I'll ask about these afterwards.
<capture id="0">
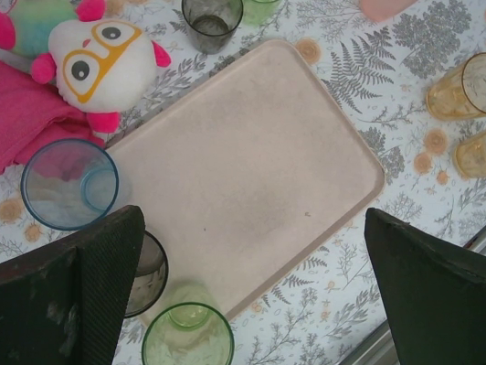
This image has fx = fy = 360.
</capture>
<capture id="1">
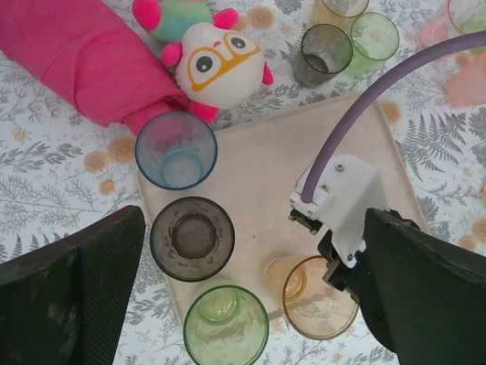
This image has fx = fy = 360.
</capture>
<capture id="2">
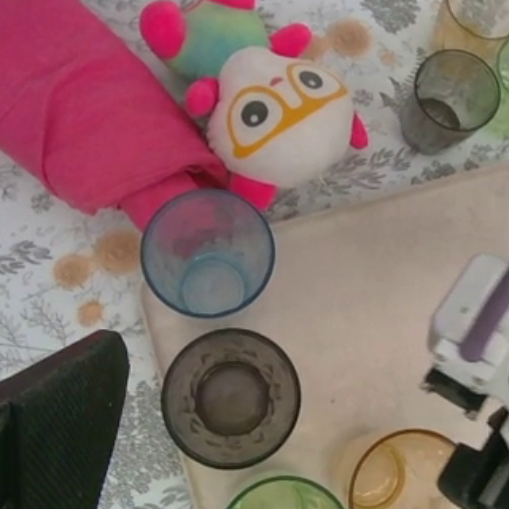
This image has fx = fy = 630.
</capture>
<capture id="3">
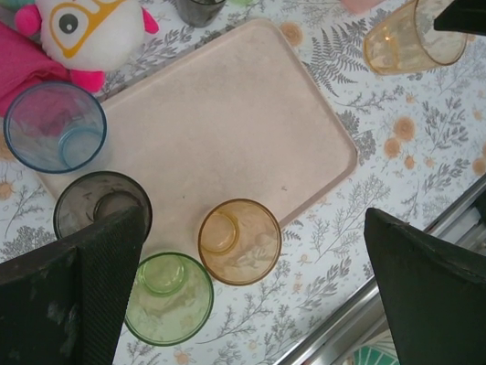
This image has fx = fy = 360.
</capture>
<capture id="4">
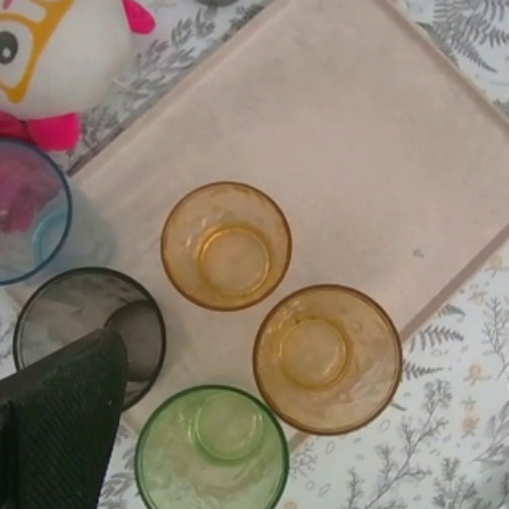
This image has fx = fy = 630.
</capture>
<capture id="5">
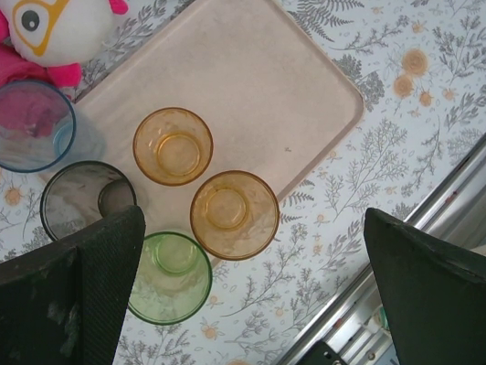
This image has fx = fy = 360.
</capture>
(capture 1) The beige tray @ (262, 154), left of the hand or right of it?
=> right
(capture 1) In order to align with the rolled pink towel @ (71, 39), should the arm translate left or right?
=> left
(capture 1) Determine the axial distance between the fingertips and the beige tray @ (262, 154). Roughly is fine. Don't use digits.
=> twenty-seven centimetres
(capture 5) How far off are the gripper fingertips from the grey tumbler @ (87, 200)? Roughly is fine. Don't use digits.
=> thirty-three centimetres
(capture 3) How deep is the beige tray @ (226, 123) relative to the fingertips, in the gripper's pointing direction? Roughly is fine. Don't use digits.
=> twenty-nine centimetres
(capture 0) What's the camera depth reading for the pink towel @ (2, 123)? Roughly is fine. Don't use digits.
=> thirty-eight centimetres
